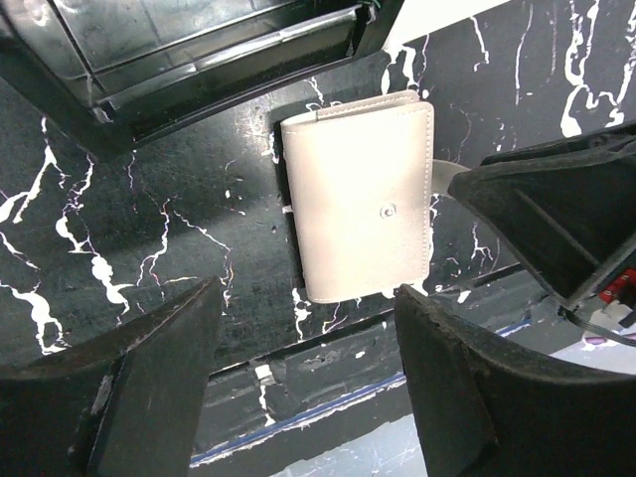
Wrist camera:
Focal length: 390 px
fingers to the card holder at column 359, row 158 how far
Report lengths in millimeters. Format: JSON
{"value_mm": 74}
